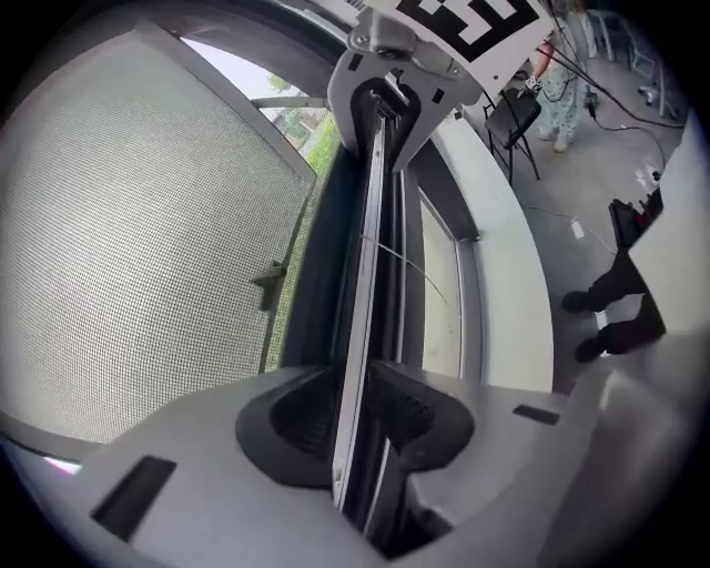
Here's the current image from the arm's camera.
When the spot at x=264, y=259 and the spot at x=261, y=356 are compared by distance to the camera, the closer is the spot at x=261, y=356.
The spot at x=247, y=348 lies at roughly 0.33 metres from the camera.
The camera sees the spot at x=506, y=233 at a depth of 0.63 metres.
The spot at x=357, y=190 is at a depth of 0.14 metres.
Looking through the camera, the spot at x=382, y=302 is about 0.16 metres away.
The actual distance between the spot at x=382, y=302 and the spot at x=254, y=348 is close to 0.33 metres.
